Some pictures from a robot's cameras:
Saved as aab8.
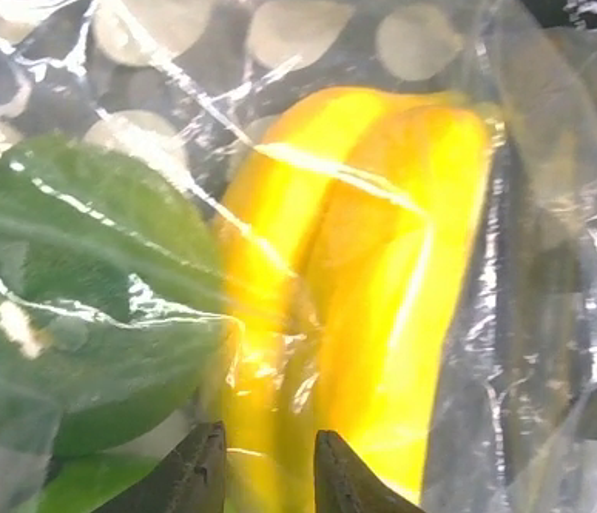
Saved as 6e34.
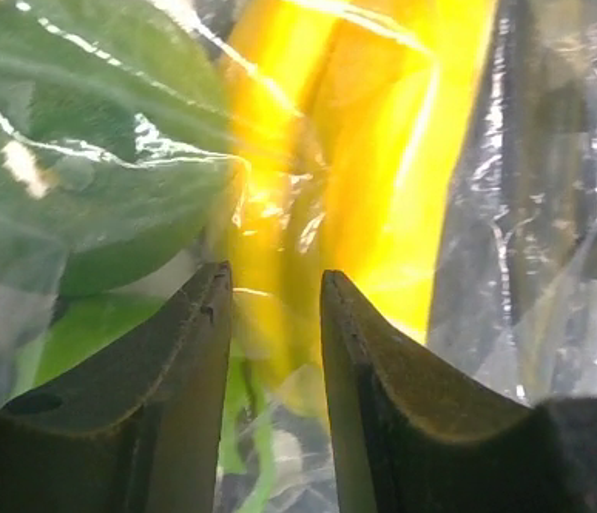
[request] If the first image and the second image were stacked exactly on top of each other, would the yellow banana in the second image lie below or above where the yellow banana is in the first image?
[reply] Above
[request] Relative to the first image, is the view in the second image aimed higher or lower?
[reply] Lower
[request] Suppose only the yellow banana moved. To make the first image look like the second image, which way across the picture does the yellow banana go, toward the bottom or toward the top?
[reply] Toward the top
